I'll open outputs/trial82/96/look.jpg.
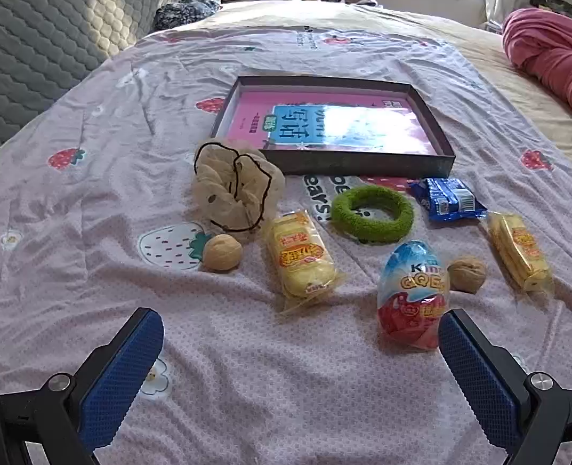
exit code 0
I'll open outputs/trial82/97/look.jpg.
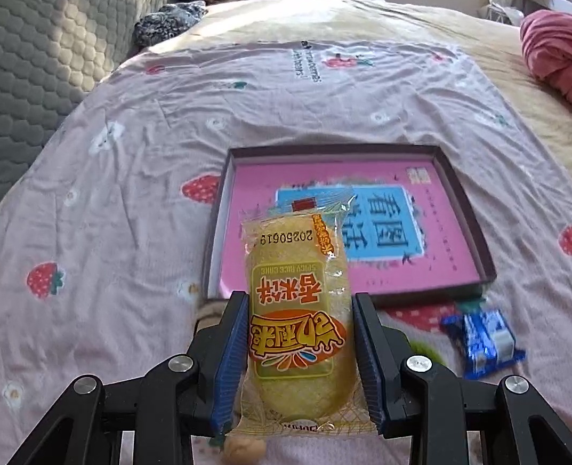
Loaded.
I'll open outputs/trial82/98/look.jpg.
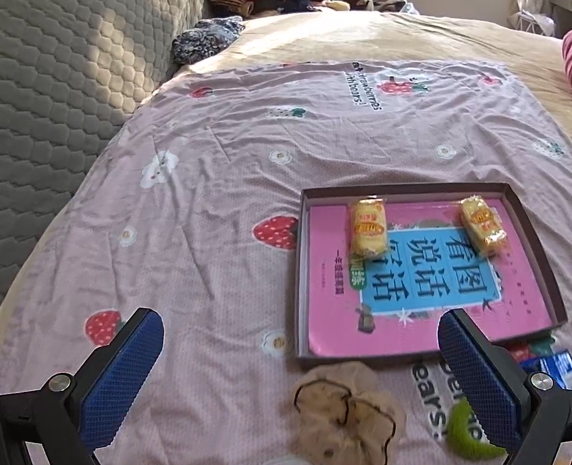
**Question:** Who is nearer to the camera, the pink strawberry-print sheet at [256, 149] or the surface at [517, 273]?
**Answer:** surface at [517, 273]

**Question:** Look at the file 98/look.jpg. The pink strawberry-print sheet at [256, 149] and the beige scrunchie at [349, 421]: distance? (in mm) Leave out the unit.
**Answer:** 436

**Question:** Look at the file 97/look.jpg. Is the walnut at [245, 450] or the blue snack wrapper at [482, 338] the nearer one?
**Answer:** walnut

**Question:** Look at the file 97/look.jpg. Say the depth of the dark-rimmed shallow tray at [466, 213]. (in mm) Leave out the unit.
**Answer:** 360

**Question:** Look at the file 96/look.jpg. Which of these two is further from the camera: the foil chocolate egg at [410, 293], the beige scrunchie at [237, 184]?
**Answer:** beige scrunchie

